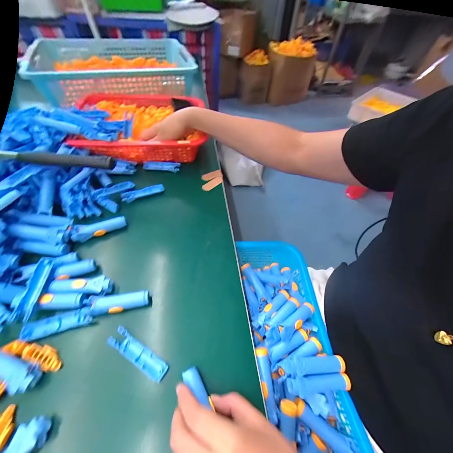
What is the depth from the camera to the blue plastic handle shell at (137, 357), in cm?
24.0
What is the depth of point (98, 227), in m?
0.32
